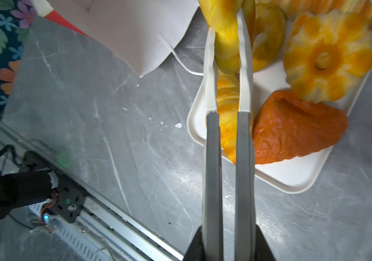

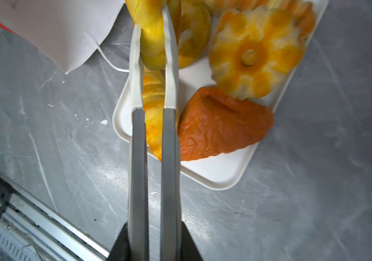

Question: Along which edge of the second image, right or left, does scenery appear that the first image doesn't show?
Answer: right

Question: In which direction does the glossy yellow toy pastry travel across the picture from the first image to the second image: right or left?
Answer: left

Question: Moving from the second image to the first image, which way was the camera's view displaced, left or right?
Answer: left

